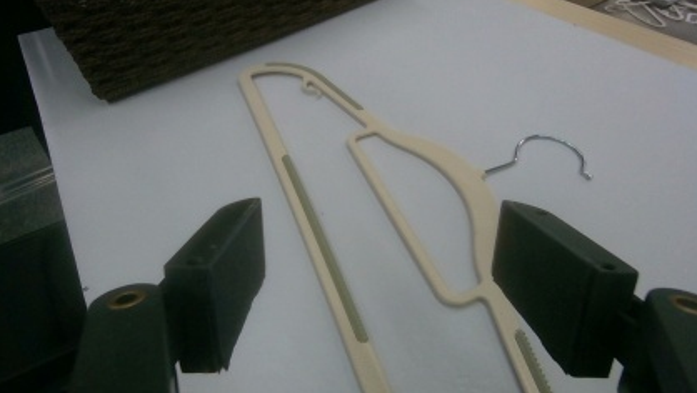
Given the spot at <60, 65> and the spot at <369, 184>, return the one closer to the camera. -> the spot at <369, 184>
dist the spot at <594, 17> to the spot at <414, 105>? In m, please. No need to be exact. -> 0.30 metres
What distance separates the spot at <304, 179> from the camera? In m, please. No need to be exact. -> 0.26 metres
how much farther is the spot at <594, 17> compared to the spot at <414, 105>
In m, please. No need to be exact. -> 0.12 metres
How far is the spot at <502, 250> from where the picture was taken? In m, please. No need to be exact. -> 0.10 metres
Find the distance between the spot at <60, 65> and the spot at <502, 250>. In m, please. No need to be exact. -> 0.47 metres
